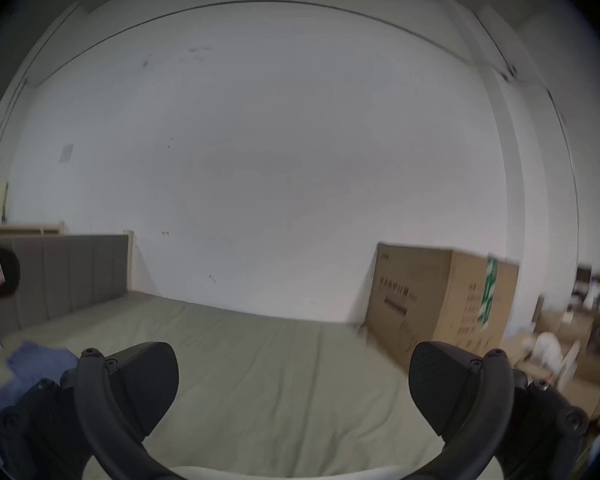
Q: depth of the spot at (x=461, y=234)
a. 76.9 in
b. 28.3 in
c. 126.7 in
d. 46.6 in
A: d. 46.6 in
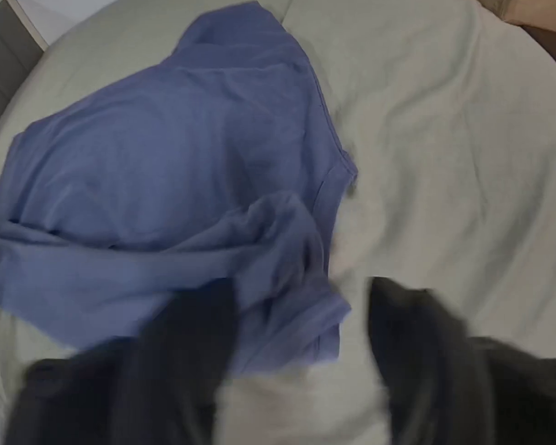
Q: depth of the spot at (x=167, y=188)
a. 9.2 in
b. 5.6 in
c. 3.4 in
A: a. 9.2 in
